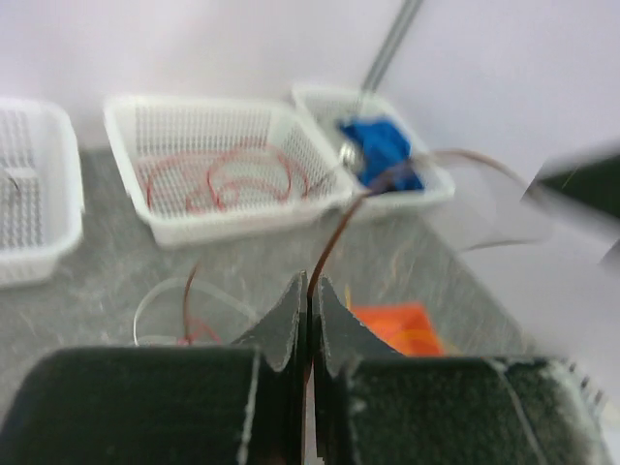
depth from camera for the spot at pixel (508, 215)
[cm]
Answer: The depth is 74.9 cm.
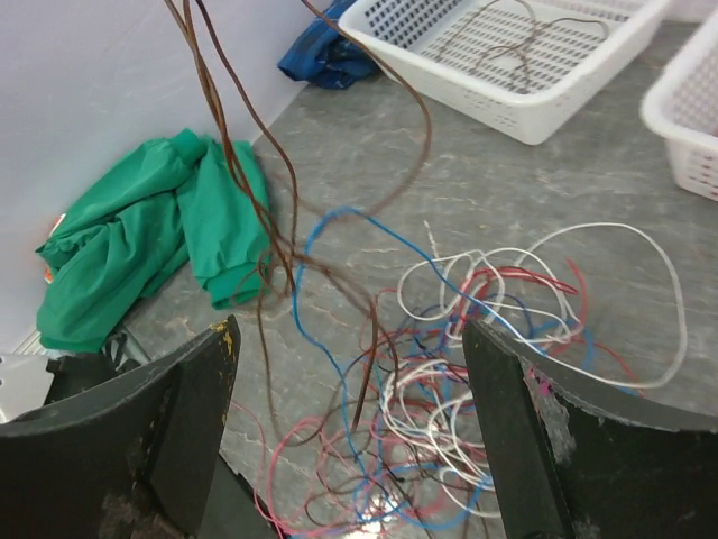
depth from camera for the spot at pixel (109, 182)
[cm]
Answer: The depth is 62.1 cm.
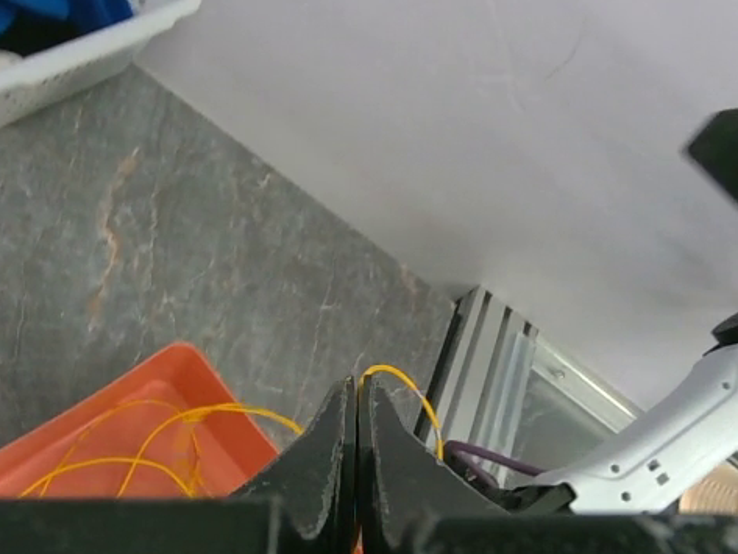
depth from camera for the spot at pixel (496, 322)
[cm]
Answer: The depth is 67.0 cm.
